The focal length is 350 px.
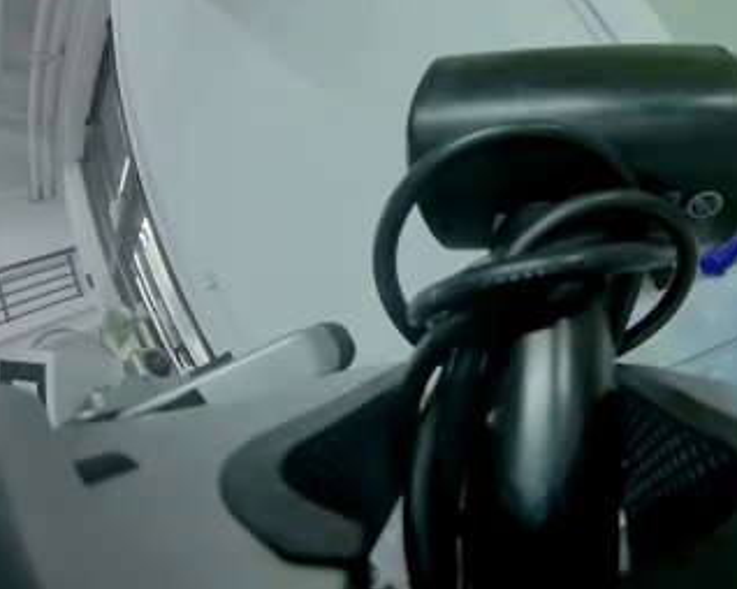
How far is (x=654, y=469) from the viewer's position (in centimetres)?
7.1

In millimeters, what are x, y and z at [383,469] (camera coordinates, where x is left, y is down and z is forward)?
(-2, 52, 107)

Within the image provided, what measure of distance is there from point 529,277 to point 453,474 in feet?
0.21

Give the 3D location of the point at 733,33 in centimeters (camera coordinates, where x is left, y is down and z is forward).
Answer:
(-79.4, -57.0, 34.4)

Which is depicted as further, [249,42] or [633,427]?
[249,42]

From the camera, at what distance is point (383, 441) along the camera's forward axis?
104mm

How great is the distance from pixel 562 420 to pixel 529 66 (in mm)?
111

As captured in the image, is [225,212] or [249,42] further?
[225,212]

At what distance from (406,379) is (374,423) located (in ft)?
0.05

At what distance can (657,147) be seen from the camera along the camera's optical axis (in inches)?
2.89

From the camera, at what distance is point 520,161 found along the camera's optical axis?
0.09m

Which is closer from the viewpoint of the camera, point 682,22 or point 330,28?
point 682,22

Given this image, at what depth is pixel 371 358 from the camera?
123.6 cm

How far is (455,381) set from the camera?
10.4 cm

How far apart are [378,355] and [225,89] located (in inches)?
44.76

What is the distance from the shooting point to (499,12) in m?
0.55

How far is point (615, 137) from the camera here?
7.9cm

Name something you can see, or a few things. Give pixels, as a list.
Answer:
- hair dryer (606,135)
